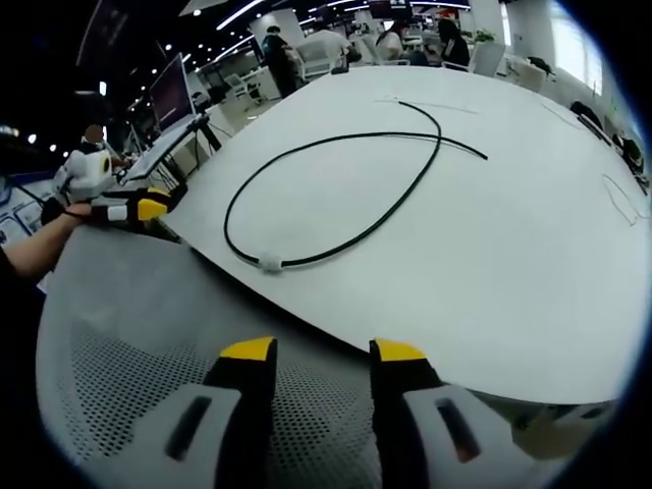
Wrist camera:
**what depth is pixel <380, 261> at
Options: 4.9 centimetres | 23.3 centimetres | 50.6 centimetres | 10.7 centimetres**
23.3 centimetres

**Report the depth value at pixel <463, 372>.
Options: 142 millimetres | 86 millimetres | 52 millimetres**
142 millimetres

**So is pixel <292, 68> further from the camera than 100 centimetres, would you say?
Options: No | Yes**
Yes

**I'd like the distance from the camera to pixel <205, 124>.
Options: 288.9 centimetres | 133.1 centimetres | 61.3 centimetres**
61.3 centimetres

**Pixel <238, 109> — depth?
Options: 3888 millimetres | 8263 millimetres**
3888 millimetres

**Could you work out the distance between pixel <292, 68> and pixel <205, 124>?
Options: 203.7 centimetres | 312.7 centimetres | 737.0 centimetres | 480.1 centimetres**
312.7 centimetres

